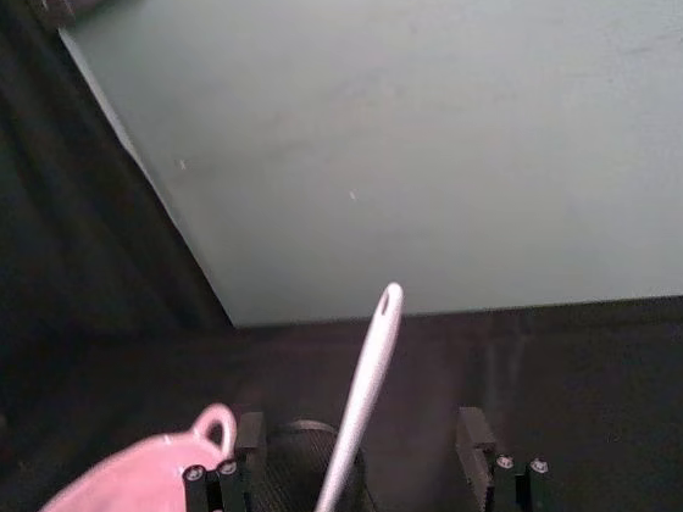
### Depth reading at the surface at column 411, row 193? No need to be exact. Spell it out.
seventy-eight centimetres

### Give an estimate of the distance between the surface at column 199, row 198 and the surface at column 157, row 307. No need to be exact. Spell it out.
twenty-six centimetres

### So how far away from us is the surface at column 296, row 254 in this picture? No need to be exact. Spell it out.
ninety-four centimetres

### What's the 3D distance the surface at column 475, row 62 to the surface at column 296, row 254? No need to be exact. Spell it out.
forty-seven centimetres

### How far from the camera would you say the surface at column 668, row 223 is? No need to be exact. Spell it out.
sixty-six centimetres

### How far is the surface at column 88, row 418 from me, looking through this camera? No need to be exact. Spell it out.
fifty-seven centimetres

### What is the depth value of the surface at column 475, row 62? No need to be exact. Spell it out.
sixty-four centimetres

